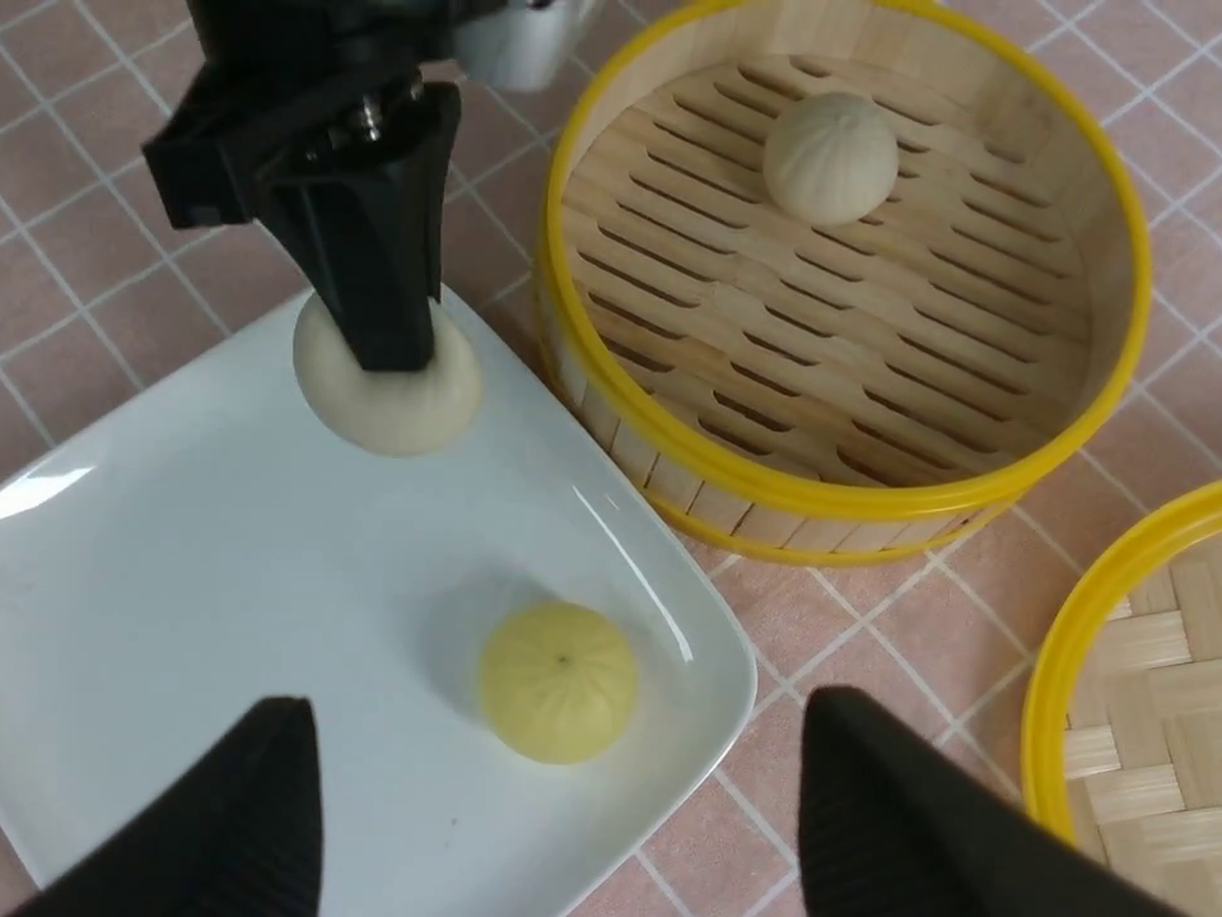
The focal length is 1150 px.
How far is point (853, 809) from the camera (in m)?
0.101
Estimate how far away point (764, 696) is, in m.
0.425
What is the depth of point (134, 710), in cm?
41.5
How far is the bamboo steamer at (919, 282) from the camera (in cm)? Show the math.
Actual size: about 22.0 cm
Edges: (537, 282), (1148, 282)
Size in pixels = 1148 - 537 = 611 px
Distance from the camera = focal length * actual size / size in pixels = 1150 * 22.0 / 611 = 41.4 cm
